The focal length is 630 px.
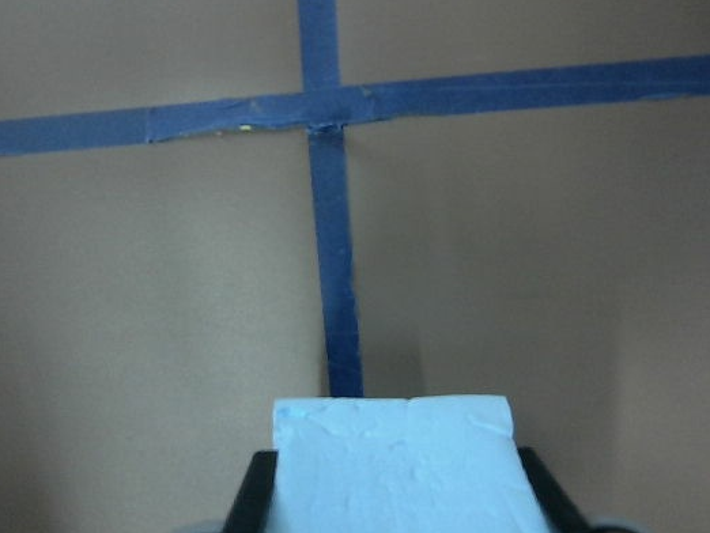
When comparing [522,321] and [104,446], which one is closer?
[522,321]

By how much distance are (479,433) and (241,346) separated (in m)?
0.075

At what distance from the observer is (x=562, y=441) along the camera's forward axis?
0.188 metres

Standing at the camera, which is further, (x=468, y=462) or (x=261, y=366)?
(x=261, y=366)

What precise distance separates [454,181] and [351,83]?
0.126ft

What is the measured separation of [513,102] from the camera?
0.167 meters

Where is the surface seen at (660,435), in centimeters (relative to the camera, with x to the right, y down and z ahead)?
(8.8, 4.9, 18.5)

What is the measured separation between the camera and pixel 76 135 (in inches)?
7.04

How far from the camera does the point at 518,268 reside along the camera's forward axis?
177mm

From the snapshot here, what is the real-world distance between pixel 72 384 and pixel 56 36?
0.342 ft

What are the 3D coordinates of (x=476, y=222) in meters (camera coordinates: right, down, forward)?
(0.034, -0.012, 0.175)

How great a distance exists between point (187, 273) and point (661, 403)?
5.60 inches

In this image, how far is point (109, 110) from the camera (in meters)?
0.176

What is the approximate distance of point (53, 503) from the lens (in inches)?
8.23

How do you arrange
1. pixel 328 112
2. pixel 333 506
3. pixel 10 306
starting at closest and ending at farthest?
pixel 333 506, pixel 328 112, pixel 10 306

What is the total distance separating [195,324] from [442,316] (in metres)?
0.073

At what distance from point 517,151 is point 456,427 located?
0.074 m

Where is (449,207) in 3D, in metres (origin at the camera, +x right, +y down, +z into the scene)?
(0.026, -0.016, 0.175)

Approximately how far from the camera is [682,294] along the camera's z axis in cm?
17.5

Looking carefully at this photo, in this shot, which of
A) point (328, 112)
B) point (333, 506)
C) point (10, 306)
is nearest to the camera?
point (333, 506)

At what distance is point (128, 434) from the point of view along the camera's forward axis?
0.200m

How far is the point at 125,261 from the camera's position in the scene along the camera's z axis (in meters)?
0.187
